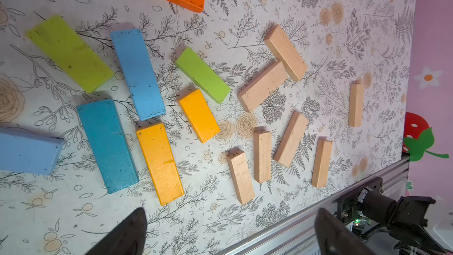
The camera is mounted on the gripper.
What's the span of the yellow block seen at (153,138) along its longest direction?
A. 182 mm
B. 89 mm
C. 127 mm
B.

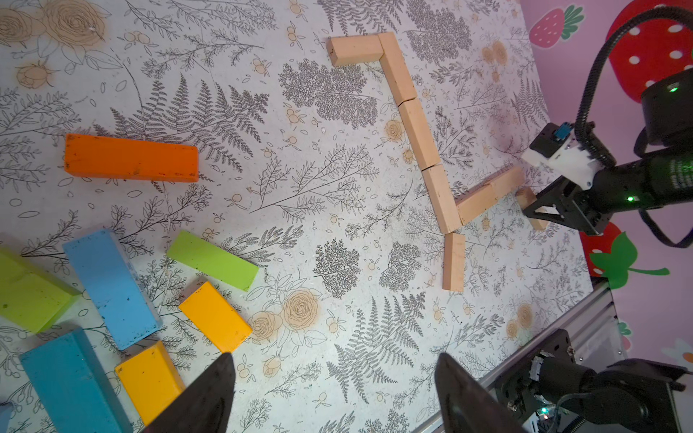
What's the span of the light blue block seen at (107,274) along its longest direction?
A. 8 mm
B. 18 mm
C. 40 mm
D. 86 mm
D.

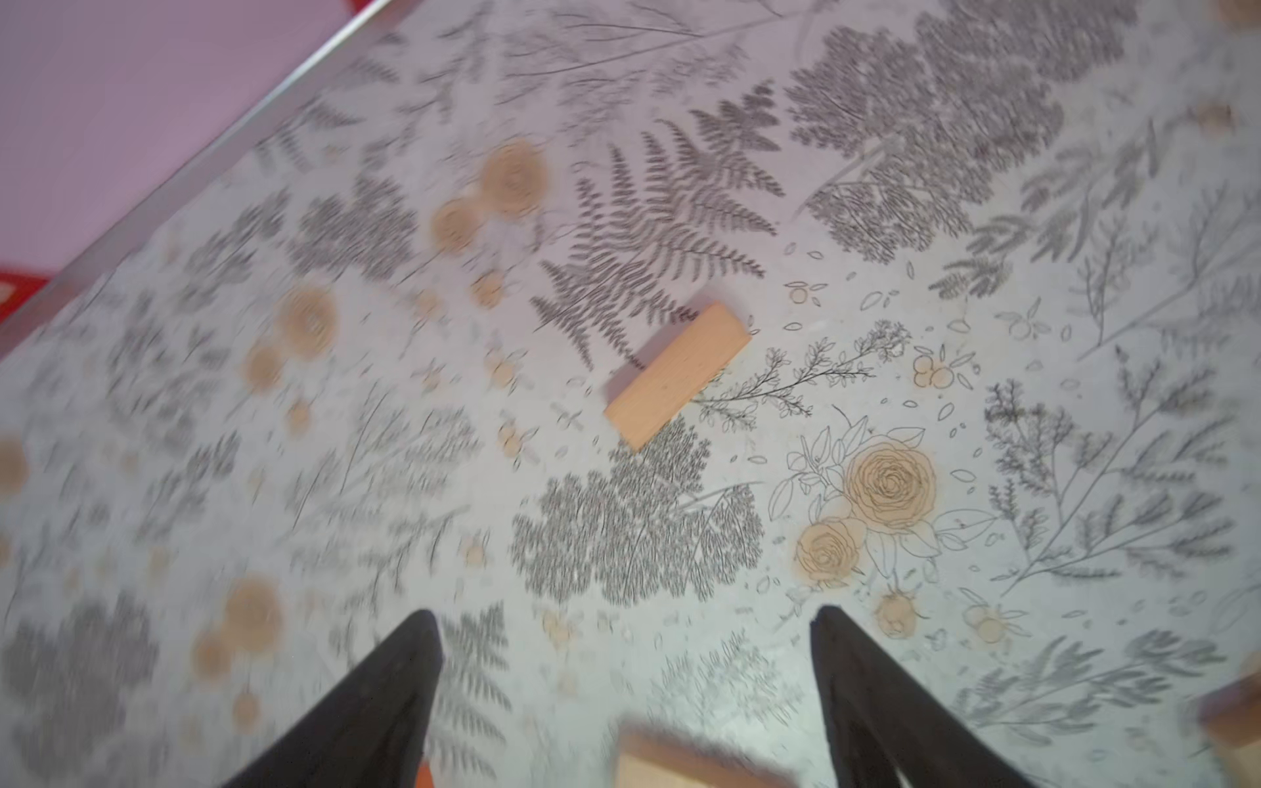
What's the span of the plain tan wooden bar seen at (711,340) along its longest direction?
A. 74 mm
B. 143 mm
A.

